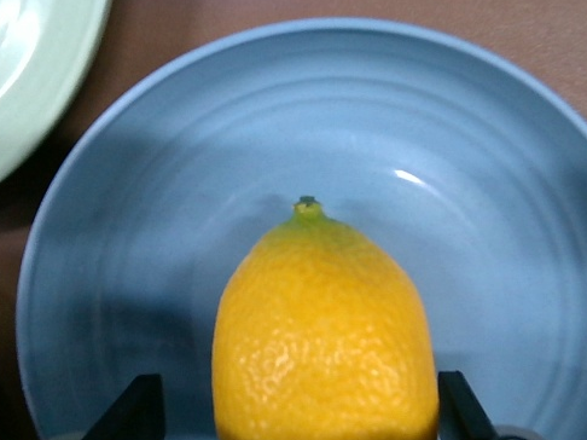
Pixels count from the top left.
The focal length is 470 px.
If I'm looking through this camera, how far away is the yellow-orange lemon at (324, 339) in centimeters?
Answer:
10.4 centimeters
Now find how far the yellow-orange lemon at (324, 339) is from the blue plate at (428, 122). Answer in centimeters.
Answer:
7.6 centimeters
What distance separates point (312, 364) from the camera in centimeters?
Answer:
10.3 centimeters
